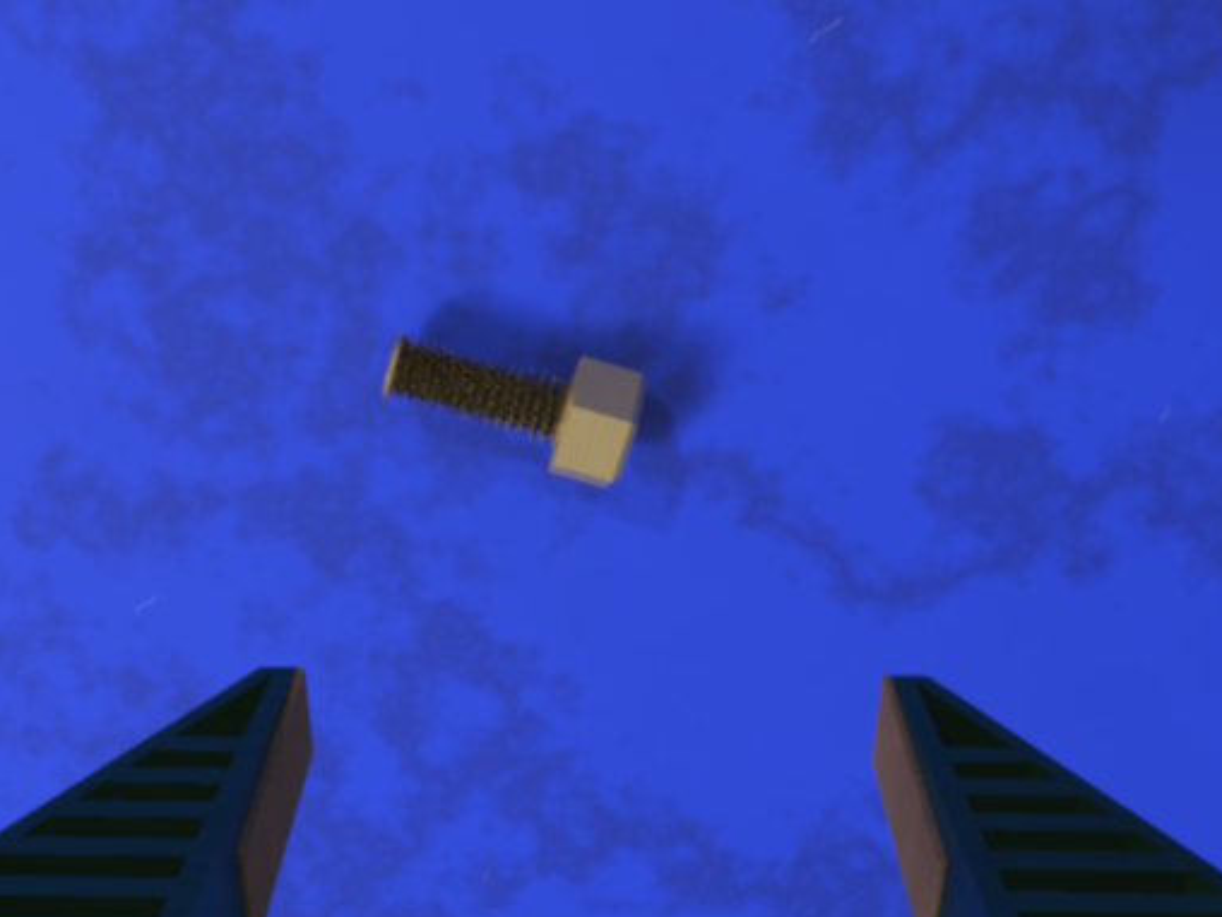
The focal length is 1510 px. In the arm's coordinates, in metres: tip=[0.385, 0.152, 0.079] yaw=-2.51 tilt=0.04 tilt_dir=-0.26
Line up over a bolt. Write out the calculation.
Bolt: at (568, 410)
Where the gripper would land: (613, 342)
Gap right in the image ≈ -0.007 m
Gap up in the image ≈ -0.006 m
Image right, in the arm's axes = (cos(yaw), sin(yaw)) = (cos(-2.51), sin(-2.51)) = (-0.807, -0.590)
Image up, in the arm's axes = (-sin(yaw), cos(yaw)) = (0.590, -0.807)
Move = gap right * image right + gap up * image up = -0.007 * (-0.807, -0.590) + (-0.006) * (0.590, -0.807) = (0.002, 0.009) m
Target = tip + move = (0.385, 0.152) + (0.002, 0.009) = (0.387, 0.161) m
Distance to move = sqrt(0.002^2 + 0.009^2) = 0.009 m
Already lined up (within 0.02 m)? 0.009 < 0.02, so yes
